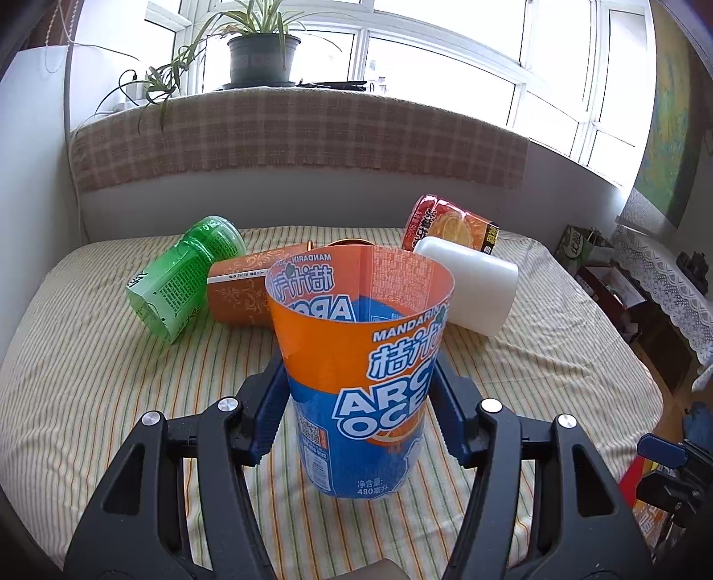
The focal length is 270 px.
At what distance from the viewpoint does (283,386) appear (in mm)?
93

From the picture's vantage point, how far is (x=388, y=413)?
0.268ft

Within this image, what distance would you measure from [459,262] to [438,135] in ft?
1.053

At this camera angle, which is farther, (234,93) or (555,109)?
(555,109)

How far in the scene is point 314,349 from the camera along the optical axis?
7.3 centimetres

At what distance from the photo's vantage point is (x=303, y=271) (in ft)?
0.360

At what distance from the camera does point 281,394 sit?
0.299ft

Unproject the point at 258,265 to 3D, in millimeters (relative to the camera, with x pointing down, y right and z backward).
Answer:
(-13, -73, -193)

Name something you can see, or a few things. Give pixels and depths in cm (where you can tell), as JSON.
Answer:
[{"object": "green ribbed bottle", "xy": [187, 277], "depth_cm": 19.2}, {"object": "striped cloth", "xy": [89, 379]}, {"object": "orange-and-blue cup", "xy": [361, 357], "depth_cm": 7.1}]

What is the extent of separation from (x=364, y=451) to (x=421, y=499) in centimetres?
8.8

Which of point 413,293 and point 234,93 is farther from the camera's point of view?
point 234,93

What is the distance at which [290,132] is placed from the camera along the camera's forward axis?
37.1cm

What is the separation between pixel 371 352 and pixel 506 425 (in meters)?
0.046

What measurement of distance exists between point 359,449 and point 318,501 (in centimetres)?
7.7

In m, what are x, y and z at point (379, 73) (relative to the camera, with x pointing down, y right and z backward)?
(-0.909, 0.096, -0.938)

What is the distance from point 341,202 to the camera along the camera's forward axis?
461 millimetres

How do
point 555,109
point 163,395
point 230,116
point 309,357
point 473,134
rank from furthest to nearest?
point 555,109
point 473,134
point 230,116
point 163,395
point 309,357

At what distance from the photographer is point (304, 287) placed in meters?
0.110
